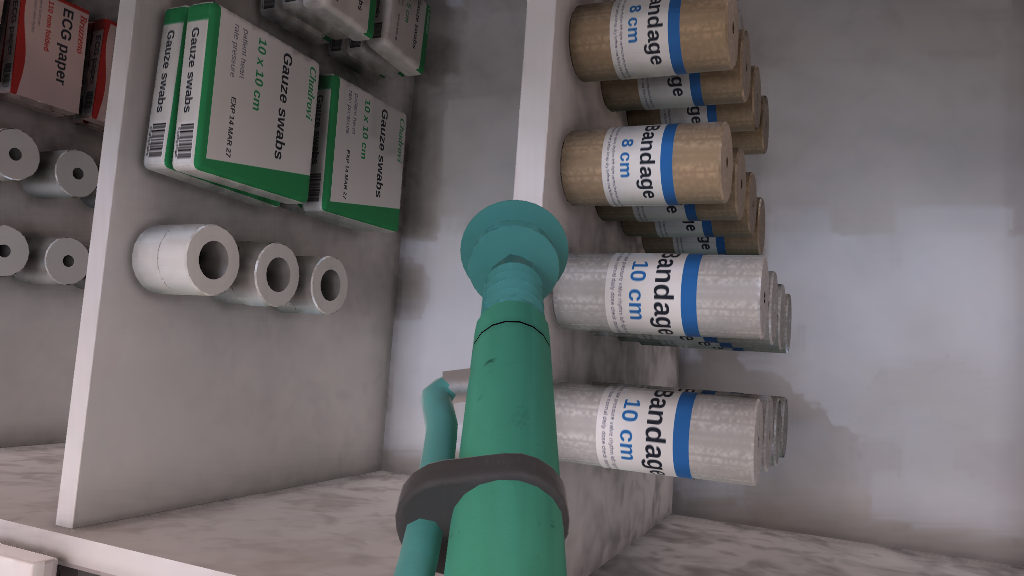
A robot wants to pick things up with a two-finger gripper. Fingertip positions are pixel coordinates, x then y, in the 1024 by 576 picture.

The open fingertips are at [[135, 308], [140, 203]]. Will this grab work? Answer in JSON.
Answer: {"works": false, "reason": "slips"}

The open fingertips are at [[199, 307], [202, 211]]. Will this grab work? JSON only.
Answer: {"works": true}

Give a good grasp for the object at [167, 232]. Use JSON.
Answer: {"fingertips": [[178, 209], [178, 309]]}

